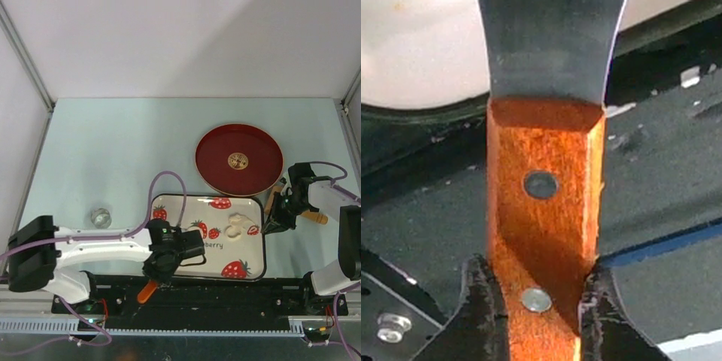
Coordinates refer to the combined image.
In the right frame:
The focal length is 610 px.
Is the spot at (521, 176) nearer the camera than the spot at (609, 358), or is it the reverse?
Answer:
the spot at (609, 358)
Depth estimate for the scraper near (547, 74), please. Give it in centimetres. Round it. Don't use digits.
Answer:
eleven centimetres
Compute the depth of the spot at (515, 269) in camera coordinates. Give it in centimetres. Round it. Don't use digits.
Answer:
thirteen centimetres
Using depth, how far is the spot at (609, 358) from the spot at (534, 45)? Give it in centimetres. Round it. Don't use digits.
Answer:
six centimetres
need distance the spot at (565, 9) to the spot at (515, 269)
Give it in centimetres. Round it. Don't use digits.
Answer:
five centimetres
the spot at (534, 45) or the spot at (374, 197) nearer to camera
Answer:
the spot at (534, 45)
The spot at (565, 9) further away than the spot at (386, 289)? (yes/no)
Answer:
no
